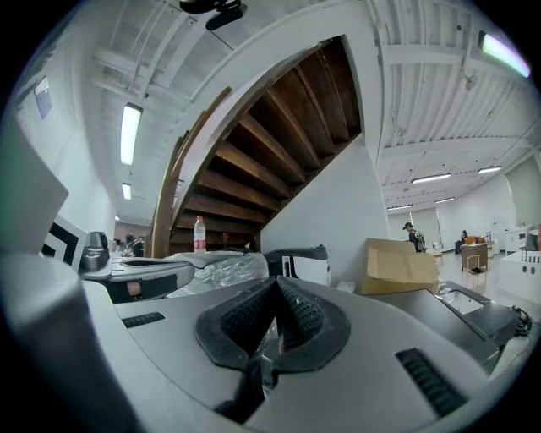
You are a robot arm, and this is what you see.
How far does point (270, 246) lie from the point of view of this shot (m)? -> 1.820 metres.
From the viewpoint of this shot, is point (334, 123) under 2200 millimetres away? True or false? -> True.
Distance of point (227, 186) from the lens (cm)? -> 109.7 centimetres.
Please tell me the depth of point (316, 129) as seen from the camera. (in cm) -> 108.9 centimetres.
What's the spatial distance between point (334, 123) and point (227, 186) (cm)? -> 128.7 centimetres.
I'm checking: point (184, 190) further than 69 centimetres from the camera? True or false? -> True.
